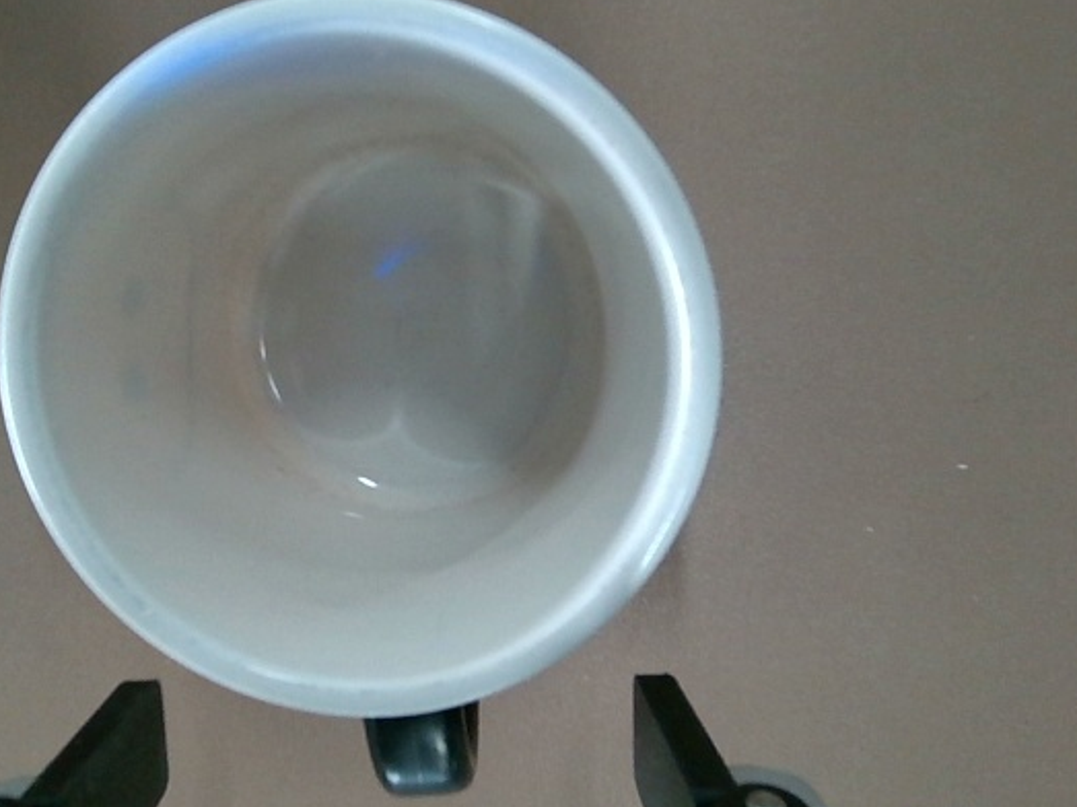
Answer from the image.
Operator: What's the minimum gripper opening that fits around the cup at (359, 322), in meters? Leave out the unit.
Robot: 0.096
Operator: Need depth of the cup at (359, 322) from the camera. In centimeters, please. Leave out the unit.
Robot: 18.8
